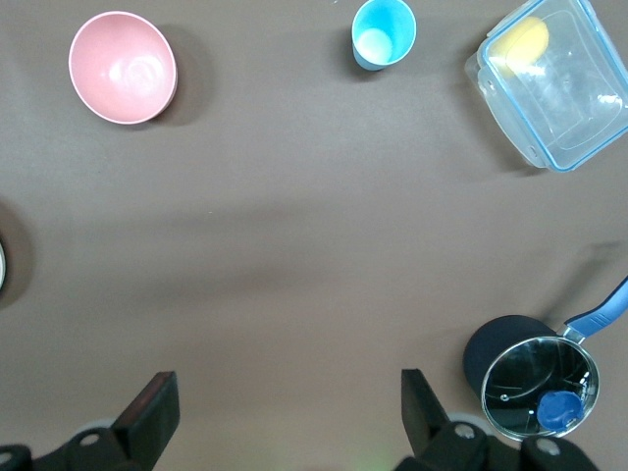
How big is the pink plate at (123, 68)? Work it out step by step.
Real size ~ 13.6 cm
Edge pixels: (86, 104), (158, 31)
Size in pixels = sqrt((158 - 86)**2 + (104 - 31)**2) = 103 px
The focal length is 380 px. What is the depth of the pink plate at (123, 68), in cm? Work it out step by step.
Depth = focal length * real size / size in pixels = 380 * 13.6 / 103 = 50.2 cm
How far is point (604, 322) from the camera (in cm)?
52.6
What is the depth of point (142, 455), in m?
0.119
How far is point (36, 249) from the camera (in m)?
0.587
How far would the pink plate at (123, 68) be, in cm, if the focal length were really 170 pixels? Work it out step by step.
Depth = focal length * real size / size in pixels = 170 * 13.6 / 103 = 22.4 cm
